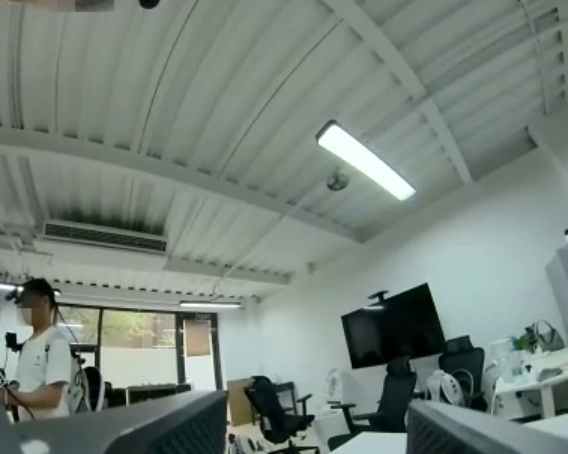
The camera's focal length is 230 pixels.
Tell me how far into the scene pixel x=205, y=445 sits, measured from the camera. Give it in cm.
Measured from the camera, pixel x=205, y=445 is 5.6 cm away.
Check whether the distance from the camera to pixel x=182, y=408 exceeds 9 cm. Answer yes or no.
No.
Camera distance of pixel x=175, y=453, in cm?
The estimated depth of pixel x=175, y=453 from the camera is 4.3 cm.
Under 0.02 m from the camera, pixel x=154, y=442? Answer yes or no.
No.
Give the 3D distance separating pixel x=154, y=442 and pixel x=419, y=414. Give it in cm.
In the real scene, pixel x=154, y=442 and pixel x=419, y=414 are separated by 8.4 cm, point to point.
